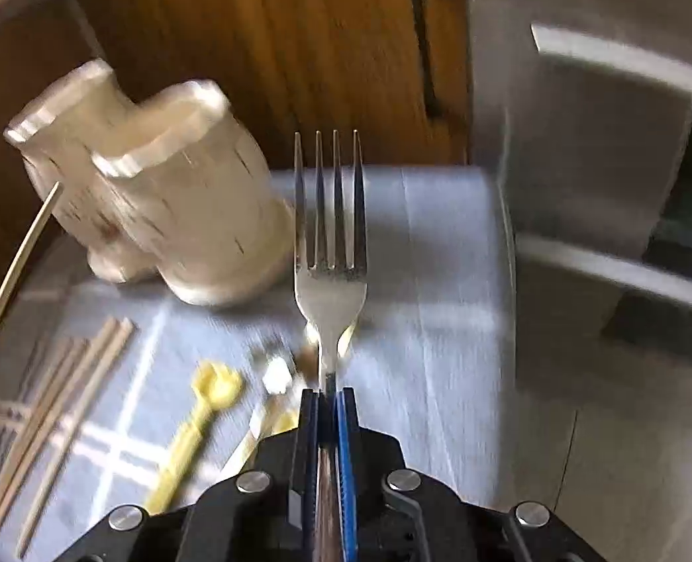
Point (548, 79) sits 276 millimeters from the camera.
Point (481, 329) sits 209 millimeters from the camera.
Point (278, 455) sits 87 millimeters from the camera.
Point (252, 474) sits 77 millimeters from the camera.
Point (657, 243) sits 331 millimeters from the camera.
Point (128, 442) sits 199 millimeters from the camera.
